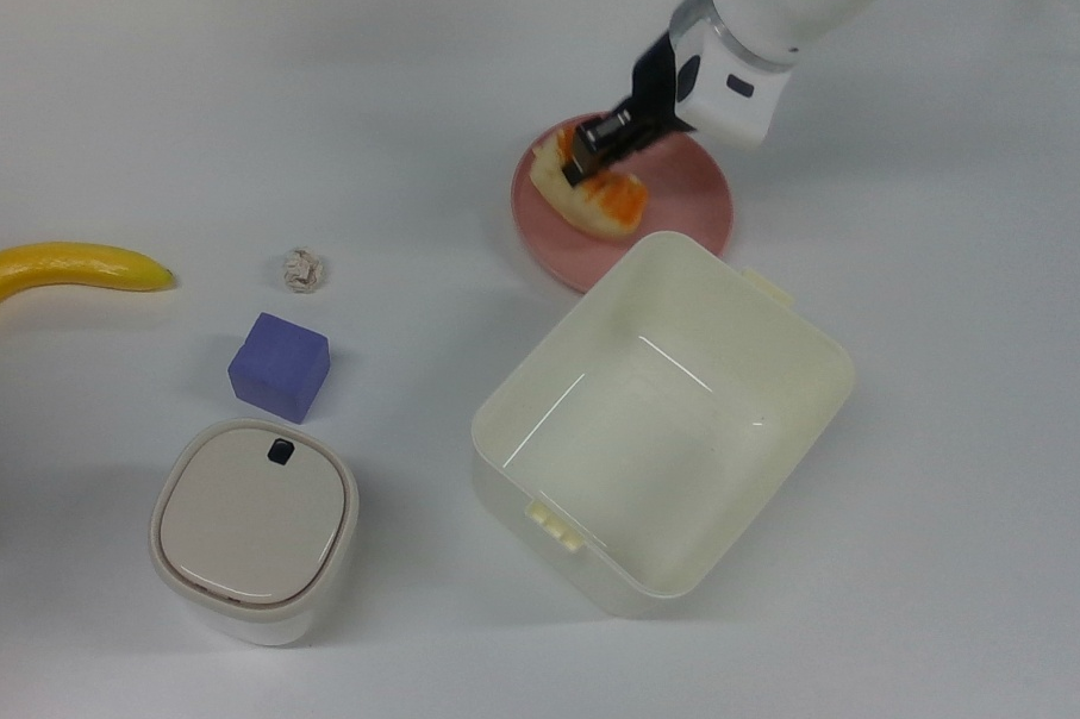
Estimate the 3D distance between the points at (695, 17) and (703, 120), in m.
0.076
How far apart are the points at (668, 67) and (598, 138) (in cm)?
7.7
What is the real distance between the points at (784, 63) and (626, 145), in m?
0.153
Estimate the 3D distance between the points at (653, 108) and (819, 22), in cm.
14.3
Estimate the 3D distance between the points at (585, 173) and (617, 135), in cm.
7.4
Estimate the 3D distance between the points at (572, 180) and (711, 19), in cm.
21.8
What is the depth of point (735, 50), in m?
0.725
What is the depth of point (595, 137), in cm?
82.7
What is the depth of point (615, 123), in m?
0.828
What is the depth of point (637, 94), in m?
0.809
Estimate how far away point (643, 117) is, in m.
0.817
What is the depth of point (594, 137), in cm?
82.7
